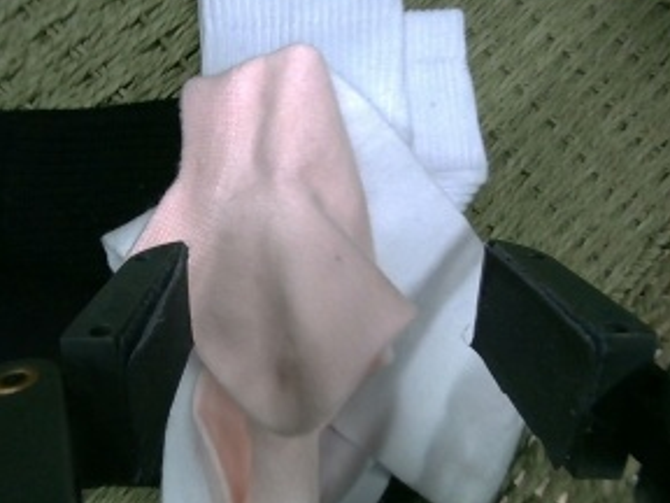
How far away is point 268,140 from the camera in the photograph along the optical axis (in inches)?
5.04

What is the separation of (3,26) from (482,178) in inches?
6.88

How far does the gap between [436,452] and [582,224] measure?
0.368ft

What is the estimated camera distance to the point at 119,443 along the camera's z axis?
6.7 centimetres

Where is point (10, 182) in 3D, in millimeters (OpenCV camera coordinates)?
(-100, -21, 146)

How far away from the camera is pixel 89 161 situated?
155 millimetres

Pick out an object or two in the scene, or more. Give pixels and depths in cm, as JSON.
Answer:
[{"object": "pink sock", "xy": [282, 280], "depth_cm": 11.2}, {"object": "black sock", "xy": [56, 180], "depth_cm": 15.1}]

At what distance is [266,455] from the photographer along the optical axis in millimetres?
121

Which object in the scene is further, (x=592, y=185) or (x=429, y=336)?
(x=592, y=185)

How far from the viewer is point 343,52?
0.562 feet

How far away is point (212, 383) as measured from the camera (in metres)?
0.132

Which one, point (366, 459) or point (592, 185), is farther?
point (592, 185)

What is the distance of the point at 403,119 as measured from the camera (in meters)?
0.176

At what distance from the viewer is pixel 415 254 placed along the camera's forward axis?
0.166 metres

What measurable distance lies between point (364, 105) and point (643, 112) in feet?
0.479

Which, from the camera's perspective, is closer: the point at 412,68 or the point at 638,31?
the point at 412,68

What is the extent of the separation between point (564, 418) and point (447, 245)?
99mm

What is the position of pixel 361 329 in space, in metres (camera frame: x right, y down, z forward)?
(0.005, 0.017, 0.109)
